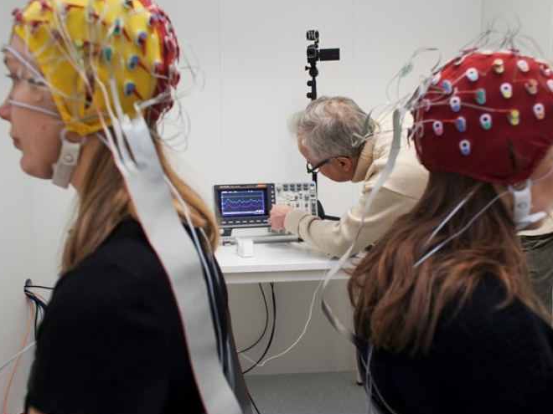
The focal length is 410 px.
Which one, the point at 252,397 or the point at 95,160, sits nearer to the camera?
the point at 95,160

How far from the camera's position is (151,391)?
1.67 ft

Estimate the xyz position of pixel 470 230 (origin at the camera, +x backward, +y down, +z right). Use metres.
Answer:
(-0.72, 0.04, 0.34)

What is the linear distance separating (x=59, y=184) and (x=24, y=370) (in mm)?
1708

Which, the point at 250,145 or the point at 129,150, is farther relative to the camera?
the point at 250,145

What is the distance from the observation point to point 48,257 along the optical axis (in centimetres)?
223

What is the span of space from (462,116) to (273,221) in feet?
3.92

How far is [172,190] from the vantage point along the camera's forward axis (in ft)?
2.27

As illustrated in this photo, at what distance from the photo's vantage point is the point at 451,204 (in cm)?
75

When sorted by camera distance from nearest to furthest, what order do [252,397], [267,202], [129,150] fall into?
1. [129,150]
2. [267,202]
3. [252,397]

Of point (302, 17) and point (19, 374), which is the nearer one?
point (19, 374)

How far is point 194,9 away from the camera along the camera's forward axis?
2182 mm

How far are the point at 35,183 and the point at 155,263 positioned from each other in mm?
1945

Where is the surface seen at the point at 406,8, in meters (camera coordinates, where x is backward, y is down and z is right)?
(-2.26, -1.07, 0.70)

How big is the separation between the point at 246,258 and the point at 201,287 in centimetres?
106

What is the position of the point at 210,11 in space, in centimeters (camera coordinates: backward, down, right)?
(-219, -103, -35)

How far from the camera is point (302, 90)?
227cm

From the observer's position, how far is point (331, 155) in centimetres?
170

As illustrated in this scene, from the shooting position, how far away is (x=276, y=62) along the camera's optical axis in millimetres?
2240

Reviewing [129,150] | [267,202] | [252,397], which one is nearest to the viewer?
[129,150]

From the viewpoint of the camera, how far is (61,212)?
87.2 inches

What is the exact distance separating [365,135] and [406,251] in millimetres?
795

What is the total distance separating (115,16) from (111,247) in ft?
1.14
